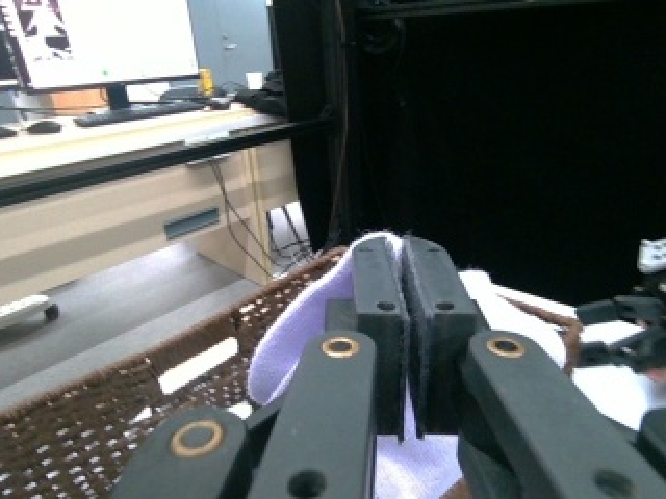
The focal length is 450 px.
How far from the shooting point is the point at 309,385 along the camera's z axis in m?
0.063

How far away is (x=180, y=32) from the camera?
5.819ft

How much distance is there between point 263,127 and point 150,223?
51.2cm

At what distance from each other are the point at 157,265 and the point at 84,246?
829mm

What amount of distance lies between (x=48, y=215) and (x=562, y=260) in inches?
60.72

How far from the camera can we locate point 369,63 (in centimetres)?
153.1

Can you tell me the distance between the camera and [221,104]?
175.8cm

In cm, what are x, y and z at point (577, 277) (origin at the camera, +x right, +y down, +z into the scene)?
(72.5, 8.3, 130.9)

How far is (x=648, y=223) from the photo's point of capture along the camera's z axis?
1.109m

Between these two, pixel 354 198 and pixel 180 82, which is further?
pixel 180 82

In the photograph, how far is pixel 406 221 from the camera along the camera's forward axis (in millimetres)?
1753

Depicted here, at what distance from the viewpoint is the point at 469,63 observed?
1364mm

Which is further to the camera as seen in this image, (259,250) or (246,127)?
(259,250)

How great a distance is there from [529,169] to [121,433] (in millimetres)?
1280

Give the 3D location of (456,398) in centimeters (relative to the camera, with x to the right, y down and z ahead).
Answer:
(2.2, 2.7, 8.1)

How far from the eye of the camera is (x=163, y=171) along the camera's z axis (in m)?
1.553

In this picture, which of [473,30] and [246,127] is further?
[246,127]

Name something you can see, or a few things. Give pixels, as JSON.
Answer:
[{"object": "lavender cloth", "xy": [286, 333]}, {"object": "wooden desk", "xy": [63, 196]}]
